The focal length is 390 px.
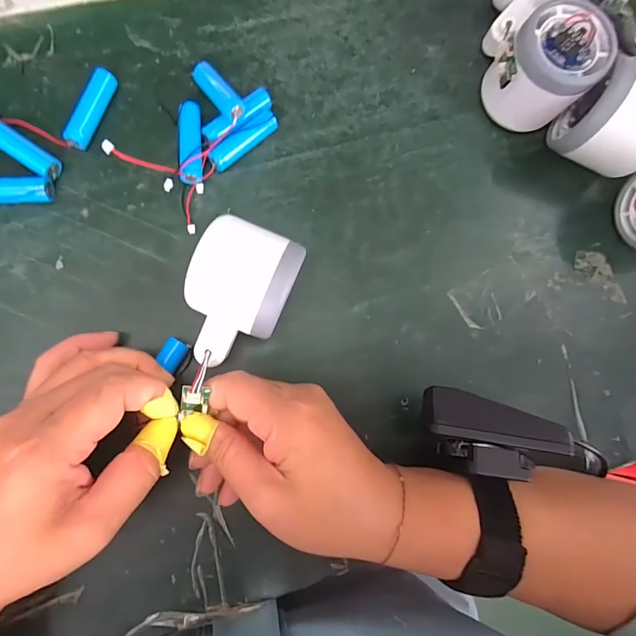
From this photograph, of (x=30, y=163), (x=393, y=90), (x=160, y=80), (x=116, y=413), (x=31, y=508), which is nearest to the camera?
(x=31, y=508)

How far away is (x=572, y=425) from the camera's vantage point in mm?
281

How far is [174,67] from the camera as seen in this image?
268 millimetres

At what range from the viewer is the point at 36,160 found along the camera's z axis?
23.6 cm

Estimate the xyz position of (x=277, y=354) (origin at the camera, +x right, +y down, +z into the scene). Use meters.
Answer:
(-0.028, 0.024, 0.258)

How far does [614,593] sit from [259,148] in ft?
1.048

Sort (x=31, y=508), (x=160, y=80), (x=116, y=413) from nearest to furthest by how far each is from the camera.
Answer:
1. (x=31, y=508)
2. (x=116, y=413)
3. (x=160, y=80)

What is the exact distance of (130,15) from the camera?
265mm

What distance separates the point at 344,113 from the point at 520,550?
28.5cm

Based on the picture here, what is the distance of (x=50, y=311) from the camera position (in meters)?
0.237

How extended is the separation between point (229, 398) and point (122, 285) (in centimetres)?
11.2

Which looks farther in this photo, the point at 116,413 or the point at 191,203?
the point at 191,203

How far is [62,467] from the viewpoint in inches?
6.10

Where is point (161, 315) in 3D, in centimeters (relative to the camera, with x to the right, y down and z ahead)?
(-10.4, -0.2, 25.3)

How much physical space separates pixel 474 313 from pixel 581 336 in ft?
0.243

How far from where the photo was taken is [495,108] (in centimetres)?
28.4

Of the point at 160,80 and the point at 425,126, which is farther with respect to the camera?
the point at 425,126

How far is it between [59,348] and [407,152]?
261 mm

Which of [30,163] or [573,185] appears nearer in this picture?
[30,163]

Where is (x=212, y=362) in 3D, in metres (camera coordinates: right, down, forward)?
(-0.061, 0.026, 0.220)

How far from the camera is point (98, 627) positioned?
220 millimetres

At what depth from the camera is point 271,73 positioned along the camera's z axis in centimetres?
27.9

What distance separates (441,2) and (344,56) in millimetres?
91
